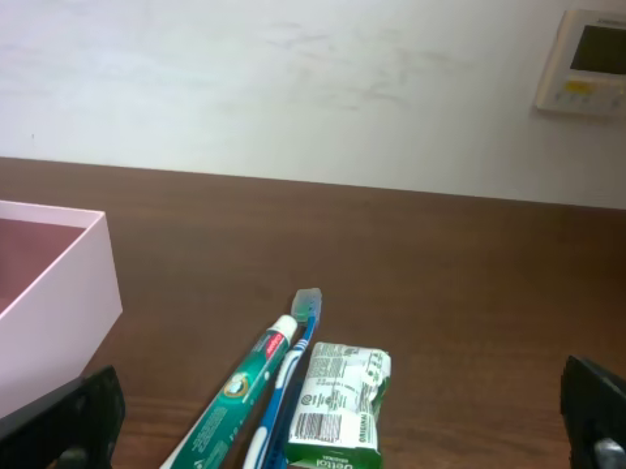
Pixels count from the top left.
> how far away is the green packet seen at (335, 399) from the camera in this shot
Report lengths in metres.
0.255 metres
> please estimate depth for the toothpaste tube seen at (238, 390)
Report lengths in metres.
0.274 metres
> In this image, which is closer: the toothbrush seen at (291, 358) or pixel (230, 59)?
the toothbrush seen at (291, 358)
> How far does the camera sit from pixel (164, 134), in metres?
0.592 metres
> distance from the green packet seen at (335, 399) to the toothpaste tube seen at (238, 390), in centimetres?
6.5 centimetres
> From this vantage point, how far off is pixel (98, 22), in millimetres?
521 millimetres
